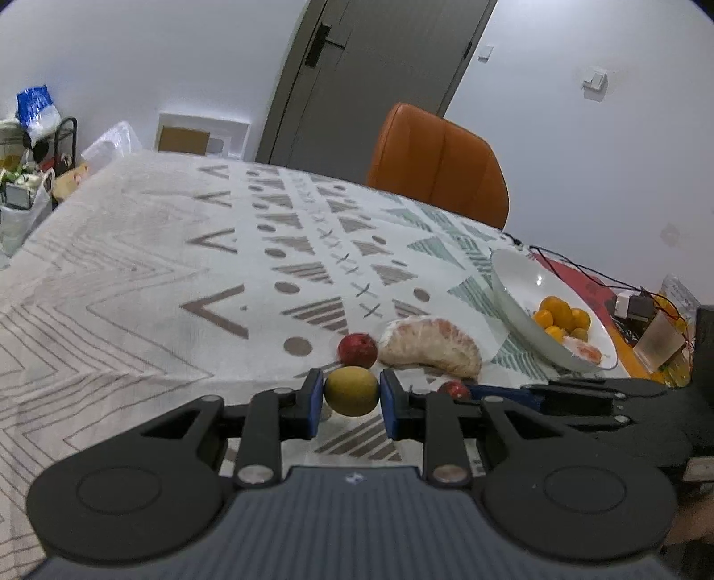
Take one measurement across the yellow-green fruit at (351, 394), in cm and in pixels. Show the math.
Real size ~ 2.2 cm
Edges: (351, 366), (351, 416)
Size in pixels = 416 - 366 = 50 px
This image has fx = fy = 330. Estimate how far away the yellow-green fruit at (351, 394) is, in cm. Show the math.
Distance = focal length * real size / size in pixels = 330 * 2.2 / 50 = 14.5 cm
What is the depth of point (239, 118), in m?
1.353
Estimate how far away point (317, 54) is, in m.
1.241
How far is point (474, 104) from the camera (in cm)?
138.9
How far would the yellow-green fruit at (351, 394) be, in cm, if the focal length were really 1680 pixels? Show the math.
Distance = focal length * real size / size in pixels = 1680 * 2.2 / 50 = 73.9 cm
